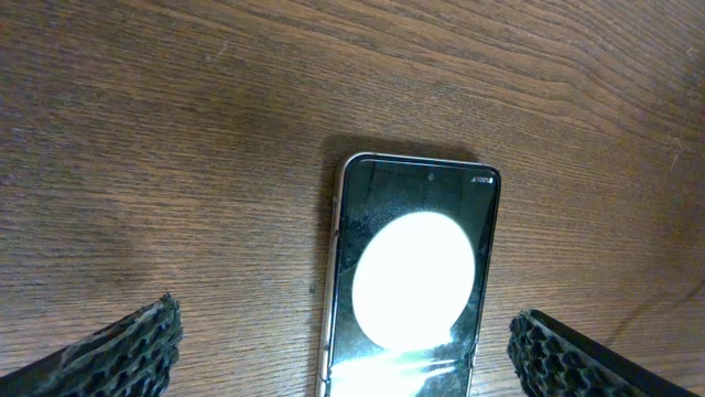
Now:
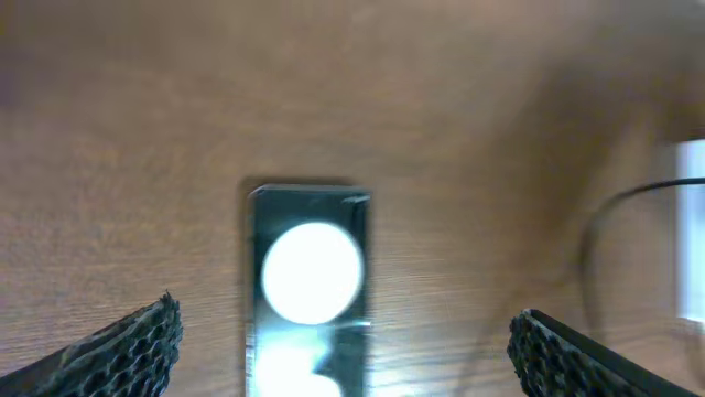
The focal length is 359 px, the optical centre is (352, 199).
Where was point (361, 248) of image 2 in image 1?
[480, 248]
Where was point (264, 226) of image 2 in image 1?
[358, 212]
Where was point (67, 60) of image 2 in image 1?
out of view
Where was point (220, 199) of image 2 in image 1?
[295, 166]
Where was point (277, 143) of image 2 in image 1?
[379, 87]
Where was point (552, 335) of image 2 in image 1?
on the gripper
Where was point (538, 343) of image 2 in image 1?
on the gripper
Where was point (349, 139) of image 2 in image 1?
[476, 89]
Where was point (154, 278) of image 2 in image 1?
[196, 280]
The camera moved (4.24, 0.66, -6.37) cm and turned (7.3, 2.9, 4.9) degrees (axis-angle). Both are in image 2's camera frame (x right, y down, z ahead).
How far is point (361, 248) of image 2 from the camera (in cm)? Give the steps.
In image 1: (480, 248)
Lens distortion: small
Without the rotation = (480, 248) rotated by (-7.3, -2.9, -4.9) degrees = (468, 284)
Shift in x = 468 - 361 = 107 px
Pixels from centre = 468 - 352 = 116 px
Depth = (focal length * move right - pixels from centre * move ahead) / shift = (359 * 4.24 - 116 * (-6.37)) / 107 = (1522.16 - (-738.92)) / 107 = 2261.08 / 107 = 21.1 cm
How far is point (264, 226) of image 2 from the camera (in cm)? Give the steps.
In image 1: (358, 212)
Lens distortion: small
Without the rotation = (358, 212) rotated by (-7.3, -2.9, -4.9) degrees = (343, 258)
Shift in x = 343 - 264 = 79 px
Pixels from centre = 343 - 352 = -9 px
Depth = (focal length * move right - pixels from centre * move ahead) / shift = (359 * 4.24 - (-9) * (-6.37)) / 79 = (1522.16 - 57.33) / 79 = 1464.83 / 79 = 18.5 cm
